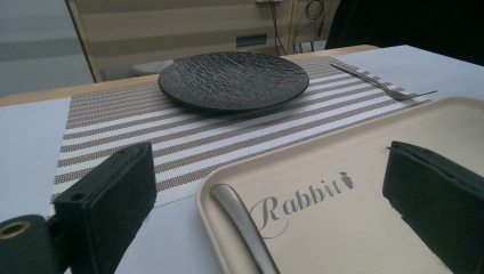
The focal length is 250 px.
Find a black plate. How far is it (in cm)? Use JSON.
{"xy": [232, 81], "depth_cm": 36.4}
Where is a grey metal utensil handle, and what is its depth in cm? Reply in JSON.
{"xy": [224, 194], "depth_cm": 18.9}
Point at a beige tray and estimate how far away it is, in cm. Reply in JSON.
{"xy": [347, 235], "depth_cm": 16.8}
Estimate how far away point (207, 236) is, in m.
0.17
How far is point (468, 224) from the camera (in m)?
0.06
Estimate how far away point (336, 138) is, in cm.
25.2
